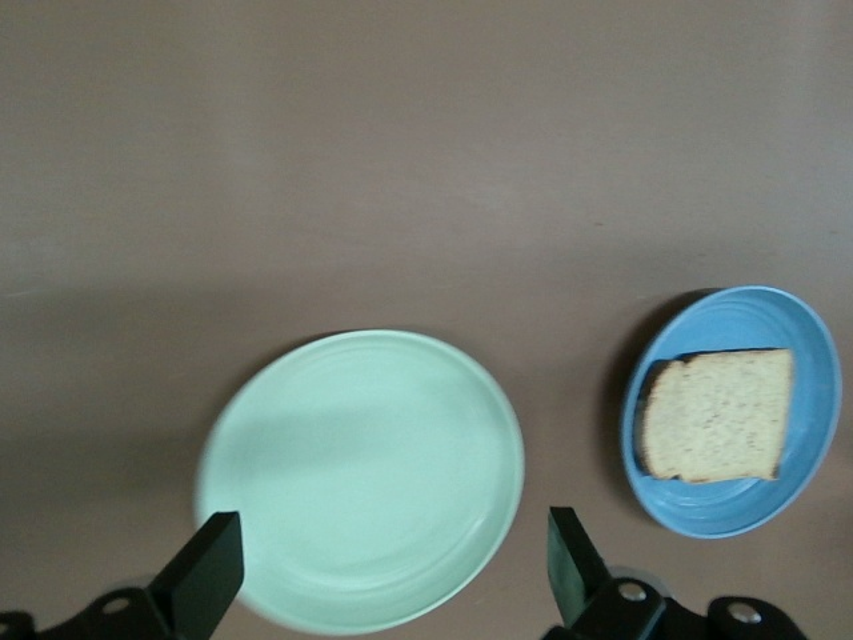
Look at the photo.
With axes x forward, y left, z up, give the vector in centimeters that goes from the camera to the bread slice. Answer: (38.5, -21.3, -6.1)
